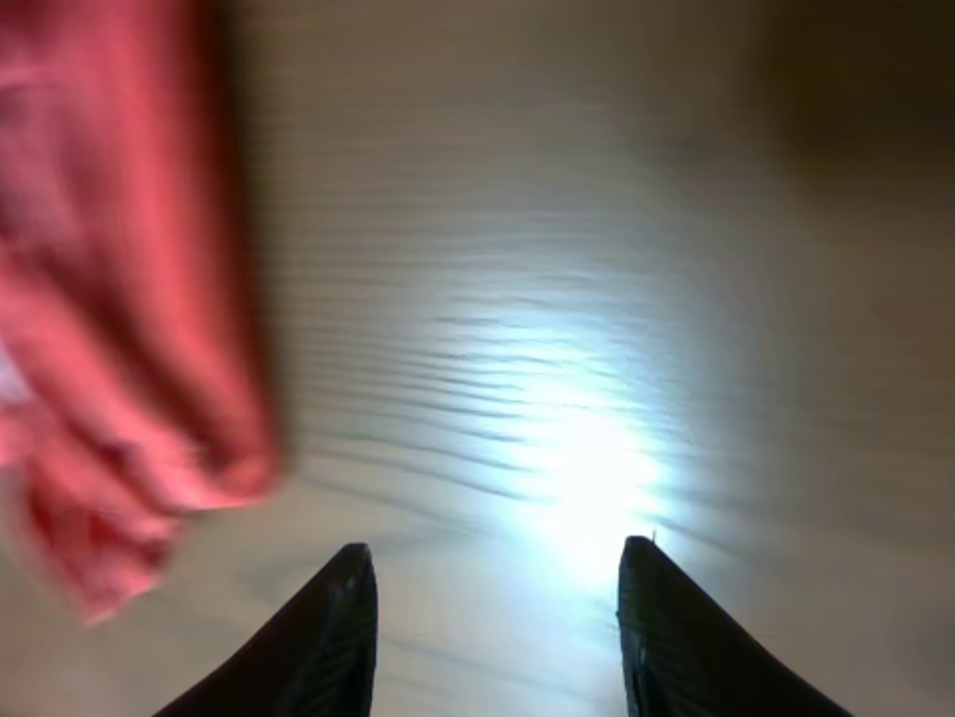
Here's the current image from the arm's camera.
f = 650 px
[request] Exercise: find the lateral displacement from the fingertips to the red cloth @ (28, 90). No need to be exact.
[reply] About 0.12 meters to the left.
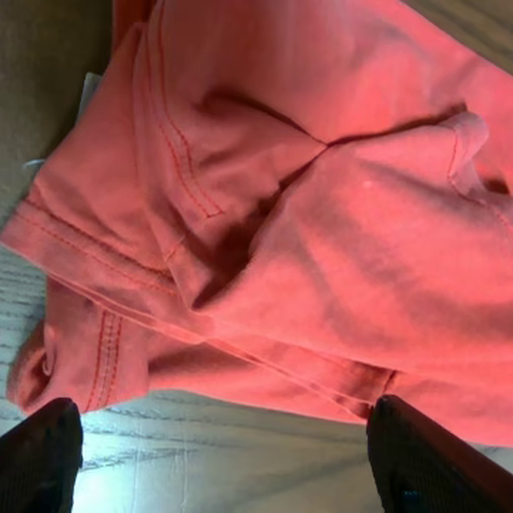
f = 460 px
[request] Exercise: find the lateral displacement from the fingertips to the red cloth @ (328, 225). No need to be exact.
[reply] About 0.04 meters to the right.
